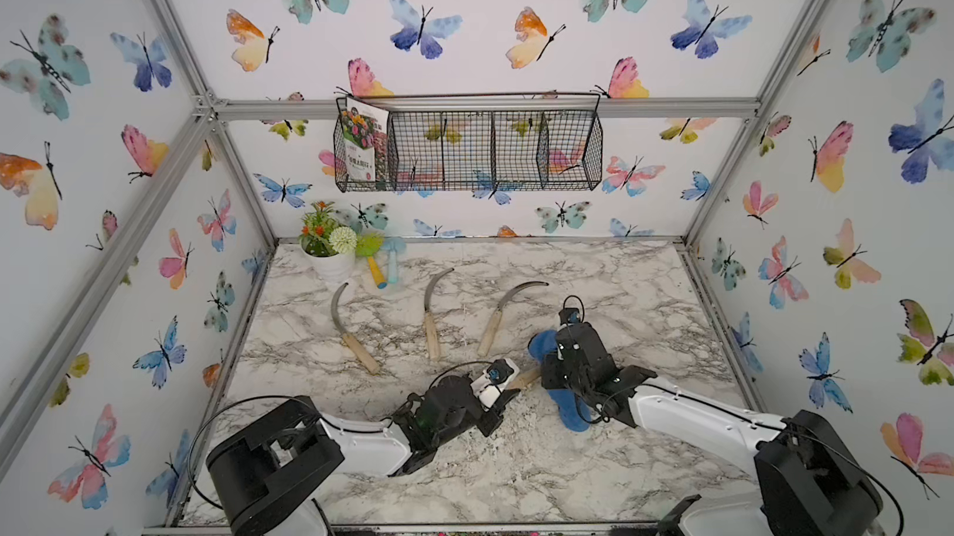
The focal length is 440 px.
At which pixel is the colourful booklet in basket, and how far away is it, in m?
(364, 126), 0.891 m
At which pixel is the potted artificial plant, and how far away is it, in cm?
(328, 244), 102.3 cm
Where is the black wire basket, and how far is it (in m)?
(555, 139), 0.986 m
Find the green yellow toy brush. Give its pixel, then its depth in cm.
(368, 246), 119.7 cm
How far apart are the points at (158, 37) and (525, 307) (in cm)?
92.5
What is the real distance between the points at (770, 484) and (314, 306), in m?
0.946
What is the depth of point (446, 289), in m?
1.122
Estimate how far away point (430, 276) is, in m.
1.155
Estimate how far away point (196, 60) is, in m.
0.886
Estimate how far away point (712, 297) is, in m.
1.163
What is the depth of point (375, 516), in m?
0.799
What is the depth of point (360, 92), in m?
0.953
